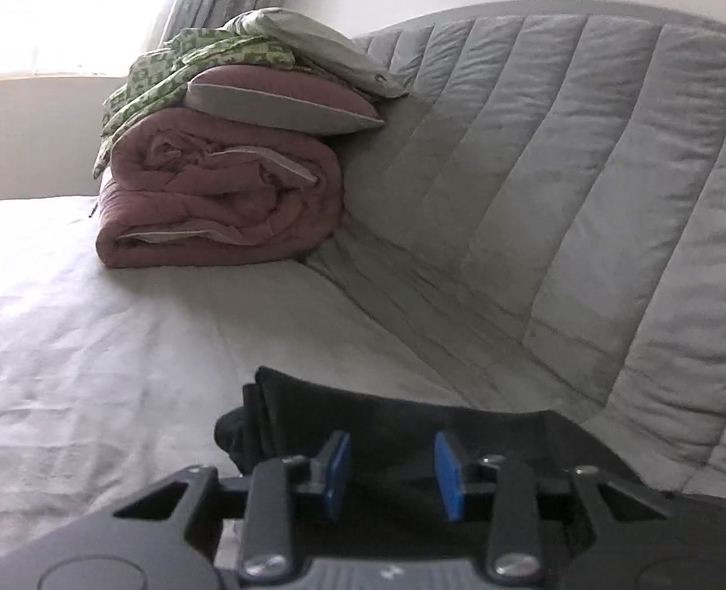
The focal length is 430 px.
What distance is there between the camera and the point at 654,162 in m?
0.426

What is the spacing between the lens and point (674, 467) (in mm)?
326

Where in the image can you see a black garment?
(425, 429)

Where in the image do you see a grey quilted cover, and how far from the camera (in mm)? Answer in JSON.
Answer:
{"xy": [626, 194], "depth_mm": 445}

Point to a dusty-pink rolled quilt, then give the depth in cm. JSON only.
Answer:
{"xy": [219, 200], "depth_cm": 81.7}

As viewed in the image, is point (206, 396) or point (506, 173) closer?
point (206, 396)

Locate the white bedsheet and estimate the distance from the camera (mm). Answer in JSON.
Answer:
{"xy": [82, 337], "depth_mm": 480}

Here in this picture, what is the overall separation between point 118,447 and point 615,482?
15.69 inches

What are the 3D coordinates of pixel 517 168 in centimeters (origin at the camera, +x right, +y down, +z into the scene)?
(22.8, -19.5, 59.3)

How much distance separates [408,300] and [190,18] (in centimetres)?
207.4

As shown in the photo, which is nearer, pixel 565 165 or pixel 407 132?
pixel 565 165

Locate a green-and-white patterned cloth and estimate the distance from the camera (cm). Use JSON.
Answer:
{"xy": [179, 68], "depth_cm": 79.5}

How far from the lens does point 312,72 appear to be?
32.06 inches

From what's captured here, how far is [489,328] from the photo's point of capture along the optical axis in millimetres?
575

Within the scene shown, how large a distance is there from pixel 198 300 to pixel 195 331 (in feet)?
0.359

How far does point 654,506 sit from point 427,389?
466 millimetres

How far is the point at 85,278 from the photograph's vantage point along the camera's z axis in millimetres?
641

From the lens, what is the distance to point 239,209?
839 millimetres

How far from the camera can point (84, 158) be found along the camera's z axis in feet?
6.095

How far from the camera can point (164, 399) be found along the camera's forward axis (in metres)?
0.416

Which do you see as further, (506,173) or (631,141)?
(506,173)

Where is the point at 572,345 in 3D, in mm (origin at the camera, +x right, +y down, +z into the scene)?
(250, 57, 465)
